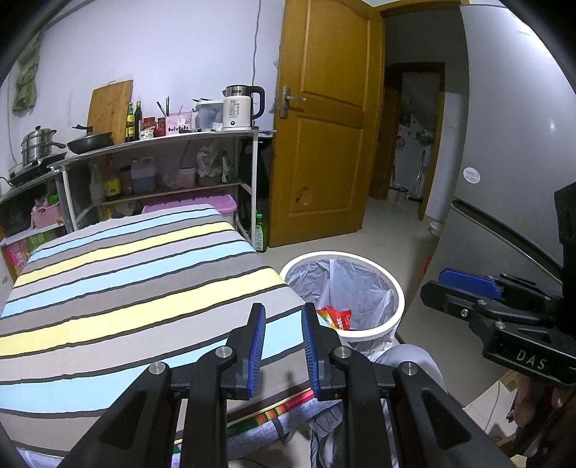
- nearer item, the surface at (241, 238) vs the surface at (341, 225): the surface at (241, 238)
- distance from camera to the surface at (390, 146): 98 inches
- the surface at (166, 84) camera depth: 37 inches
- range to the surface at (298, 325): 10 inches
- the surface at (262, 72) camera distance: 45 inches
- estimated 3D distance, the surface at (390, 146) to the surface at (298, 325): 118 inches
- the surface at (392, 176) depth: 112 inches
